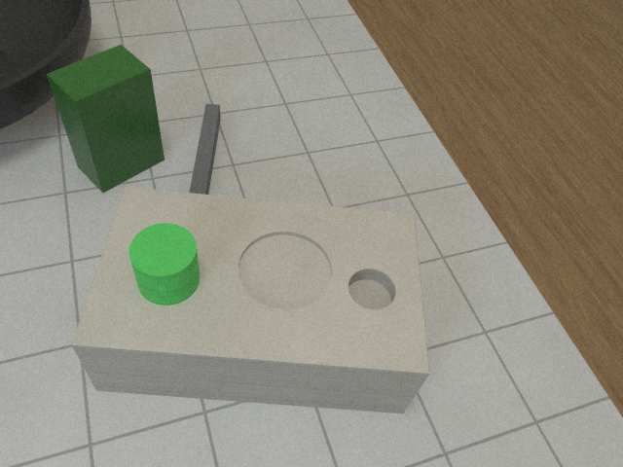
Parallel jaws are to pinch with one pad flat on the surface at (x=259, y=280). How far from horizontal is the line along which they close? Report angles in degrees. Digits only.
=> 90
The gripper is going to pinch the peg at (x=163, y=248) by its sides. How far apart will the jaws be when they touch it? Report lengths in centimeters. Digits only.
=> 3.0
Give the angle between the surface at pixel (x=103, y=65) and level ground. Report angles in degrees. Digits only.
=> 0
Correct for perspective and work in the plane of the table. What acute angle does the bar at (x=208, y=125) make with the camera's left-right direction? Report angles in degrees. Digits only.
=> 90
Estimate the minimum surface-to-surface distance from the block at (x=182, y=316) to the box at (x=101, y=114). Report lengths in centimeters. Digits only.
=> 4.9
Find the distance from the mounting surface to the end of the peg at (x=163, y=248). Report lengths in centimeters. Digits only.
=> 2.5
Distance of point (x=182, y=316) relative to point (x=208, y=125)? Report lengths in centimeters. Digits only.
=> 18.0
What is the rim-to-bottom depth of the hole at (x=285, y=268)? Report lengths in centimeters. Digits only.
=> 0.3
